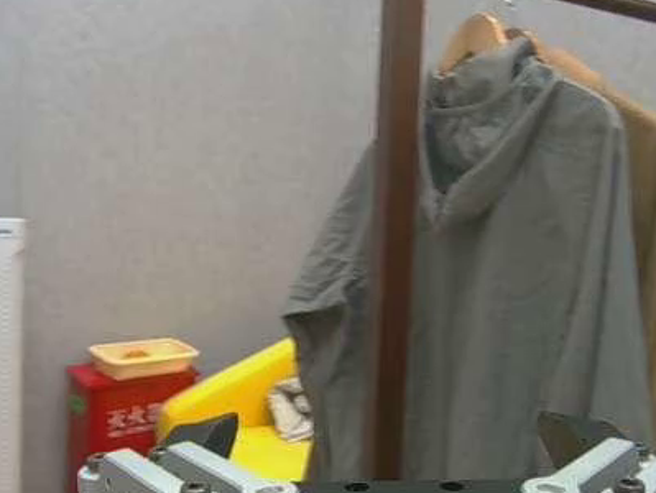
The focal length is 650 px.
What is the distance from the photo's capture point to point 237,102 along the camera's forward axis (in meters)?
2.29

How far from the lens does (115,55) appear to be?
6.655 feet

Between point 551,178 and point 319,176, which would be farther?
point 319,176

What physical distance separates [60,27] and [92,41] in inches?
3.81

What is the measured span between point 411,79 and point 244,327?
1796mm

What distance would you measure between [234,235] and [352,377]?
158.0 centimetres

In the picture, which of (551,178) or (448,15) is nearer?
(551,178)

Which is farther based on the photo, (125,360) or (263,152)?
(263,152)

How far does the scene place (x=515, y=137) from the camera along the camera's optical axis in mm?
635

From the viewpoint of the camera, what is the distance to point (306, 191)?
2.50 meters

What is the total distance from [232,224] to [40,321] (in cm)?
70.3

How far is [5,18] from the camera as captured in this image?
1837 millimetres

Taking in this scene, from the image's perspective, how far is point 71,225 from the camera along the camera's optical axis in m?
1.99

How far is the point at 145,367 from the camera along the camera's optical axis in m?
1.95

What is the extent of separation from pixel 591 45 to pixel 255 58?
1.11 meters

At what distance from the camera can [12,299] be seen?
1.52 m

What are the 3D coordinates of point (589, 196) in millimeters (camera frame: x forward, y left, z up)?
(607, -247, 47)

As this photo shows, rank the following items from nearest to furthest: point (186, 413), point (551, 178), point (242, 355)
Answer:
1. point (551, 178)
2. point (186, 413)
3. point (242, 355)

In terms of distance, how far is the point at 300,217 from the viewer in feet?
8.18

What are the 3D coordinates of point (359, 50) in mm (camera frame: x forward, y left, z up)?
(2607, -124, 775)

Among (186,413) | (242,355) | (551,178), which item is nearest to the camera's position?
(551,178)

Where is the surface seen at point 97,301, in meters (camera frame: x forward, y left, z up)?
(2.052, 0.718, -0.174)

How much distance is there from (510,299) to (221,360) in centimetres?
180.0
